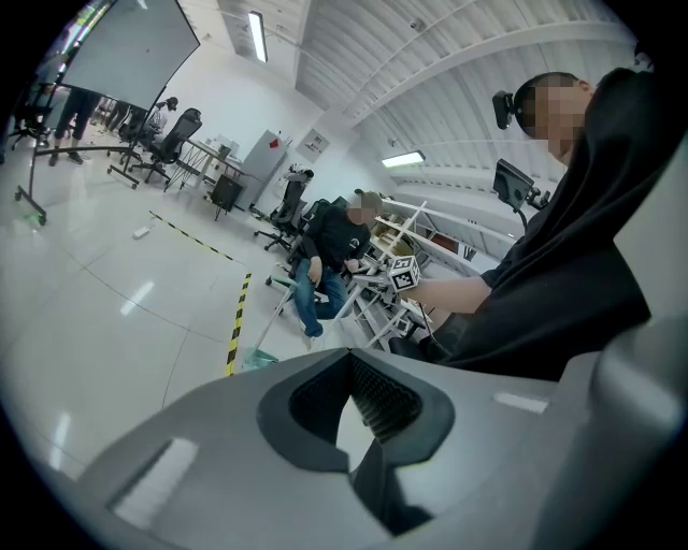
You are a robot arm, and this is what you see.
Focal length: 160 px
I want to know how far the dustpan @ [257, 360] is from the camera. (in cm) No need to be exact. 82 cm
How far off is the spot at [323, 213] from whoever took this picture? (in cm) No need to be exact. 118 cm
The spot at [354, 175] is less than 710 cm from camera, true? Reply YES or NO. YES
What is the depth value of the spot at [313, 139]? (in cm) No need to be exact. 281 cm
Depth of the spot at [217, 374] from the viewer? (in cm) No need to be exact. 62 cm
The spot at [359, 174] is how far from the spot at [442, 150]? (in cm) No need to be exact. 194 cm
